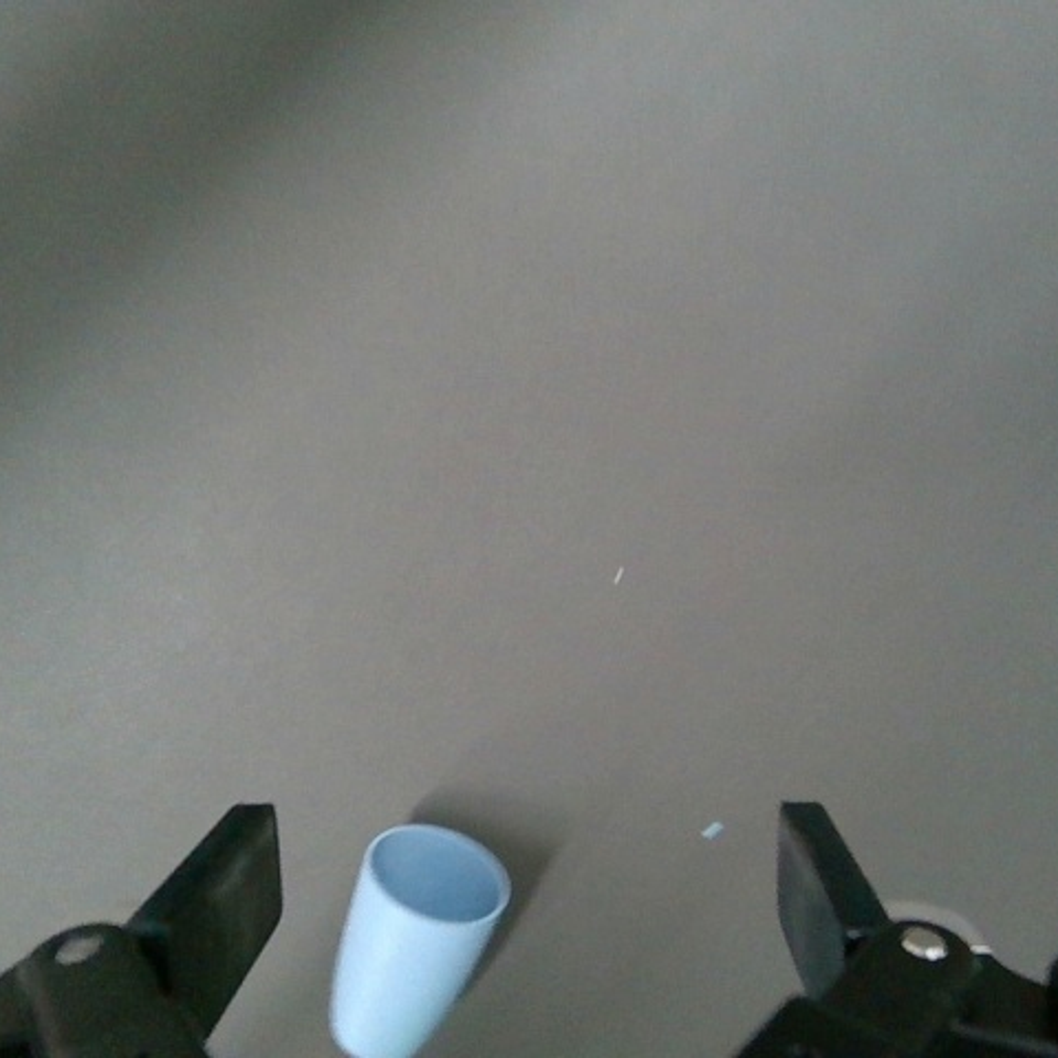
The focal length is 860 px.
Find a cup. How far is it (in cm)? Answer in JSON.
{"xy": [417, 937], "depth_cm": 42.5}
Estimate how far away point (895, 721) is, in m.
0.489
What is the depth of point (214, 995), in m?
0.125
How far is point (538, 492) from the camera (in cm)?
46.9
